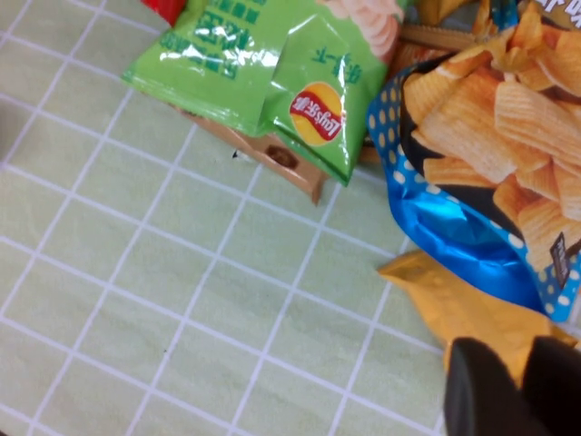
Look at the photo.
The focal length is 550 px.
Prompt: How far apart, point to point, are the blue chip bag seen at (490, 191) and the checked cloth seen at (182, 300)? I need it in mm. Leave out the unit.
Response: 173

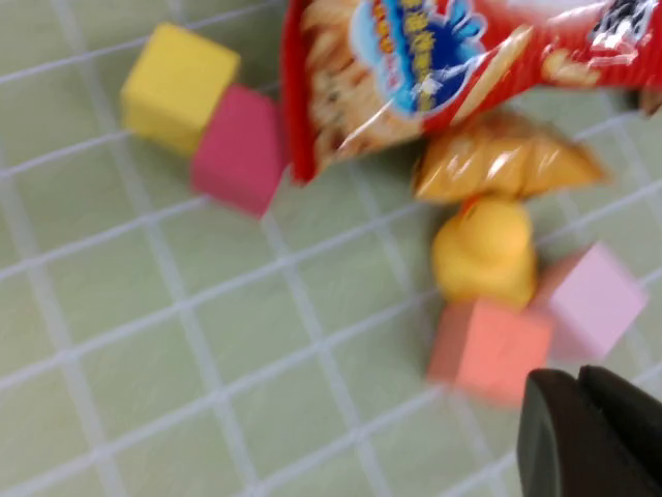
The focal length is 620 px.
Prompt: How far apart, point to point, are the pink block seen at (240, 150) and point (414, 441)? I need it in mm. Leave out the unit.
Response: 146

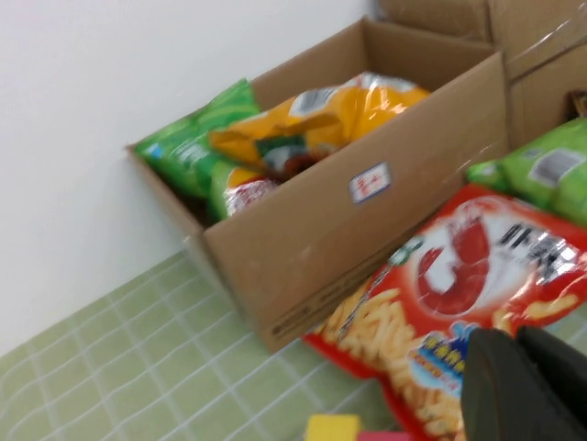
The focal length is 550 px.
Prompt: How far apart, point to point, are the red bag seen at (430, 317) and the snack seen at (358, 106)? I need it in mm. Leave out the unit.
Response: 171

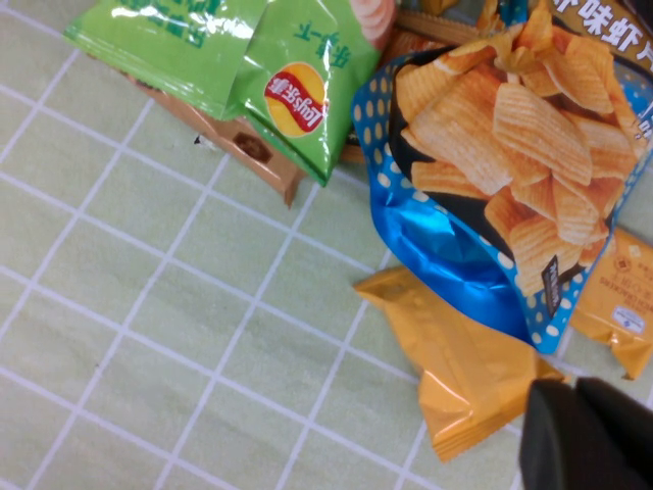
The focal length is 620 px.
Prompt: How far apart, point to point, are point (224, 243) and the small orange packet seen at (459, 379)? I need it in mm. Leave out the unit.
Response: 130

